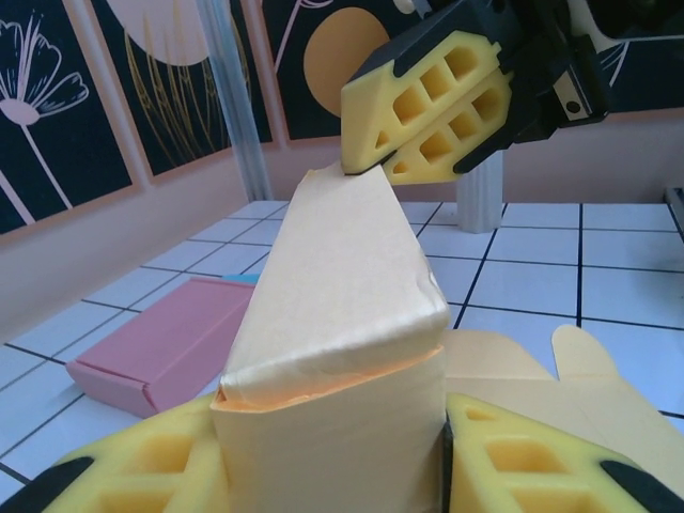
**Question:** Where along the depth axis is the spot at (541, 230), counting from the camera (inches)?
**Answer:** About 21.3 inches

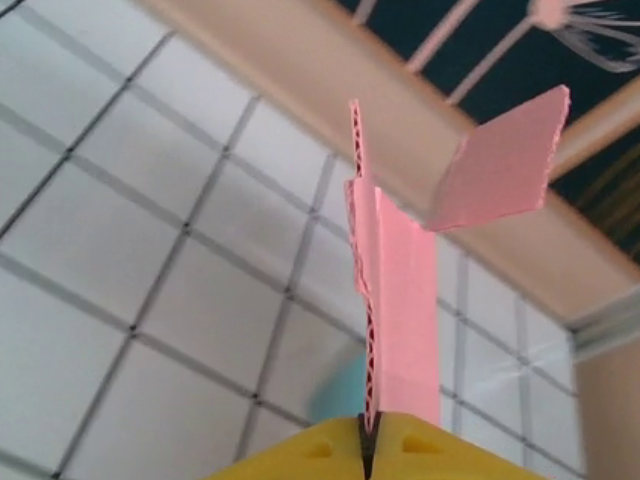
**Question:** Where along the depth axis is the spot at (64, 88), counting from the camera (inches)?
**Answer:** About 18.4 inches

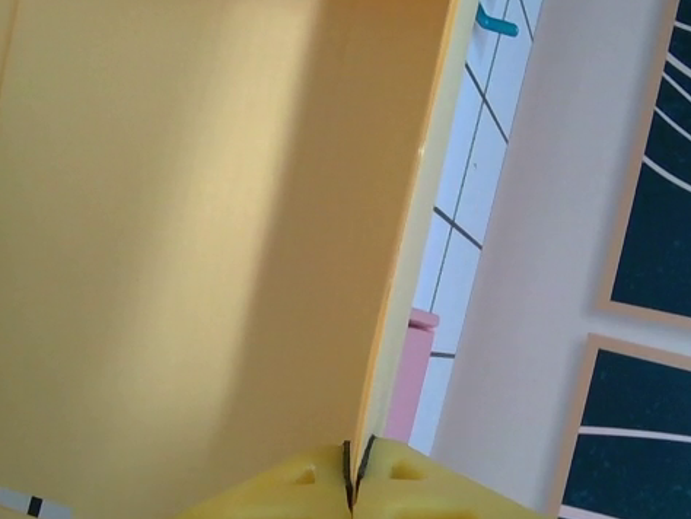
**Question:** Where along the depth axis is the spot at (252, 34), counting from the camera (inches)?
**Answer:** About 4.9 inches

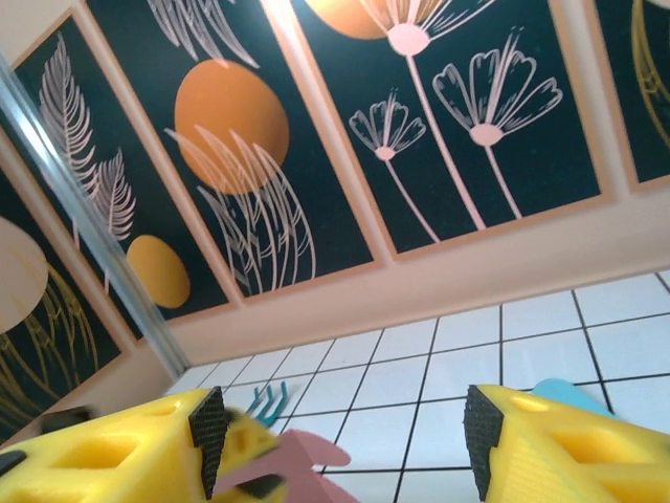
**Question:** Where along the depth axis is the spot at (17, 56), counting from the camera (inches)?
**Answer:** About 32.2 inches

